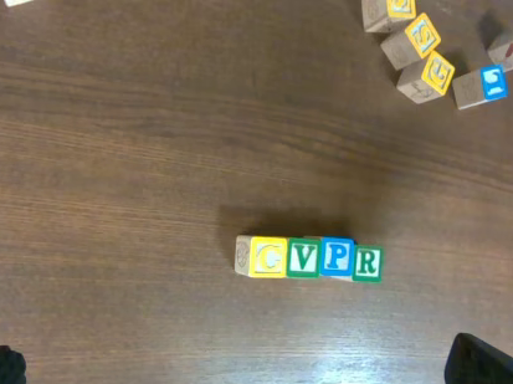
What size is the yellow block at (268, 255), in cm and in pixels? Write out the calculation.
Physical size ≈ 3.0 cm
Endpoints: (267, 277), (269, 237)
Apparent size = sqrt((269 - 267)^2 + (277 - 237)^2) = 40 px
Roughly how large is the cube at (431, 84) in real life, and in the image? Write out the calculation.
Physical size ≈ 3.8 cm
Endpoints: (412, 65), (442, 95)
Apparent size = sqrt((442 - 412)^2 + (95 - 65)^2) = 42 px
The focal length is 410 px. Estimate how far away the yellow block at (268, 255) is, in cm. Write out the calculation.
Depth = focal length * physical size / apparent size = 410 * 3.0 / 40 = 30.8 cm
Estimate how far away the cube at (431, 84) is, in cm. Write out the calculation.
Depth = focal length * physical size / apparent size = 410 * 3.8 / 42 = 37.1 cm
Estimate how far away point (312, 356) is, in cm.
35.1
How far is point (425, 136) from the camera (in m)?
0.392
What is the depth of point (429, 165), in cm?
39.4
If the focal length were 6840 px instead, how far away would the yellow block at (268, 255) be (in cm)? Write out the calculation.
Depth = focal length * physical size / apparent size = 6840 * 3.0 / 40 = 513.0 cm
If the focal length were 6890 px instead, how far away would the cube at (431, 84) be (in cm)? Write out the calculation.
Depth = focal length * physical size / apparent size = 6890 * 3.8 / 42 = 623.4 cm
